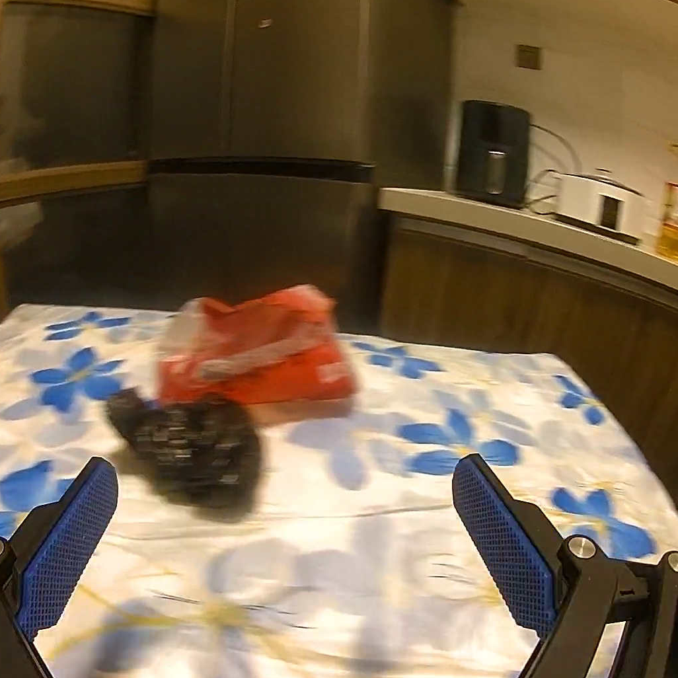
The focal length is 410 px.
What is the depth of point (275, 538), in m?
0.204
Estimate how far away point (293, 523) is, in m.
0.215
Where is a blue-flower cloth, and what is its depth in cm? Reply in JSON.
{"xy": [332, 632], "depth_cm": 15.3}
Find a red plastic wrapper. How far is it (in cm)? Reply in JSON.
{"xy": [270, 349], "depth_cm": 28.5}
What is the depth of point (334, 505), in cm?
22.9
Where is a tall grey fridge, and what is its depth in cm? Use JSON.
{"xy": [303, 47], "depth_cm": 69.9}
